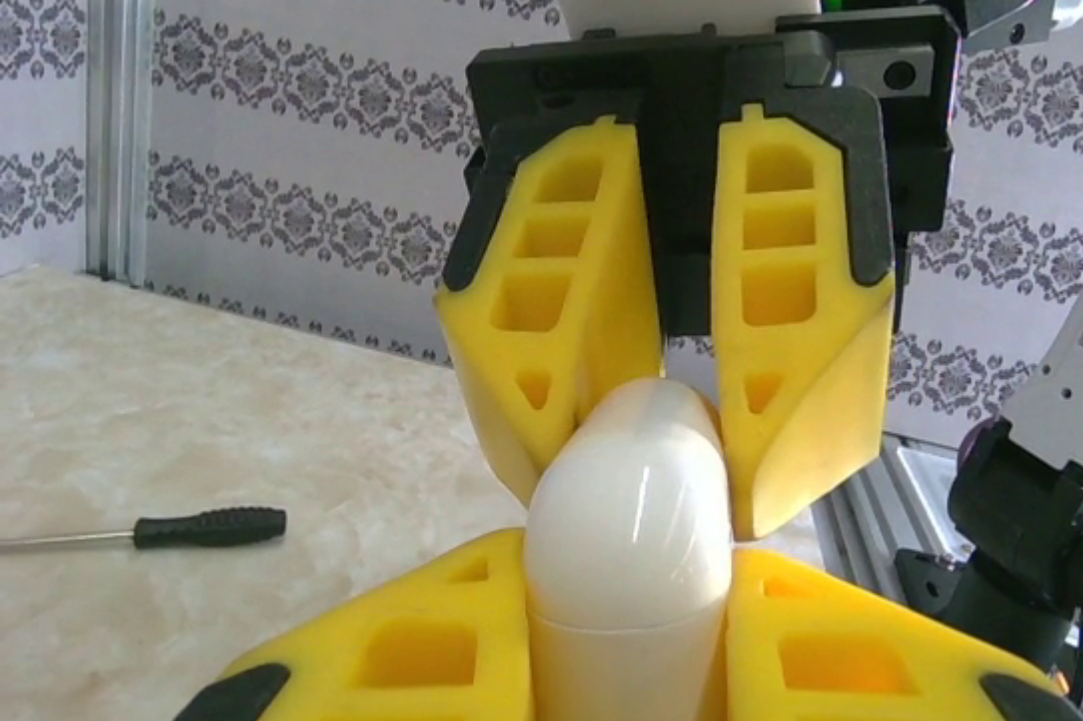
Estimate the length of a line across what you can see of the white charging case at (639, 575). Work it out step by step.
Actual span ~ 2.0 cm
Edge pixels: (526, 575), (730, 575)
Span in the image = 730 - 526 = 204 px
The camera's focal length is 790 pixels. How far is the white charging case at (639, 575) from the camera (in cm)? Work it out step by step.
Depth = focal length * actual span / span in the image = 790 * 2.0 / 204 = 7.7 cm
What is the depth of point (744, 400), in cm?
9.9
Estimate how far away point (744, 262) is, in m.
0.111
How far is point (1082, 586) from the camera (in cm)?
40.1
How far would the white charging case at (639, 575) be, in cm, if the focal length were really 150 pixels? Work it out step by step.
Depth = focal length * actual span / span in the image = 150 * 2.0 / 204 = 1.5 cm
